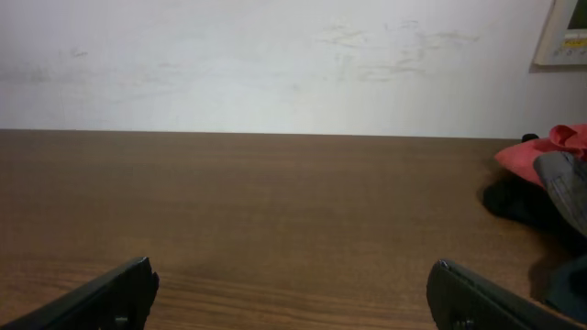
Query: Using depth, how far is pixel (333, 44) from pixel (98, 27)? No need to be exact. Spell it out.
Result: forty-six centimetres
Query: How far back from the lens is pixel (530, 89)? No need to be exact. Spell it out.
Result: fifty-three centimetres
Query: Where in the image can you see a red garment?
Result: (525, 159)
